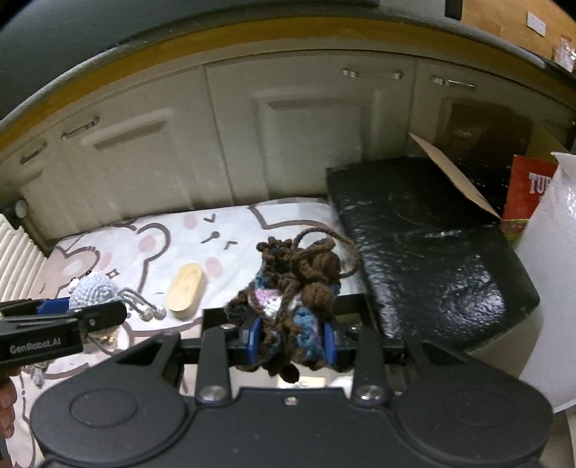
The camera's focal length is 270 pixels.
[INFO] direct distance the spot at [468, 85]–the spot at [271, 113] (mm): 381
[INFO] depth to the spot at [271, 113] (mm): 409
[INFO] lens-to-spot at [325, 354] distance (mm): 108
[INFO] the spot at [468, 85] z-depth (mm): 356
